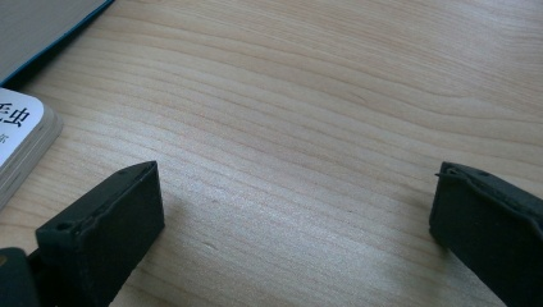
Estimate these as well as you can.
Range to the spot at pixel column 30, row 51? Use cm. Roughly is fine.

12 cm

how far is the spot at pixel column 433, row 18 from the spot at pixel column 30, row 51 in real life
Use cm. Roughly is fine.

19 cm

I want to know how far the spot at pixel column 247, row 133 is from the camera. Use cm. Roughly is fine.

11 cm

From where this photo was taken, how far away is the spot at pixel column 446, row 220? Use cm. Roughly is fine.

8 cm

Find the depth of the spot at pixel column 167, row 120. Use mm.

115 mm

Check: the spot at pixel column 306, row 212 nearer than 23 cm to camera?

yep

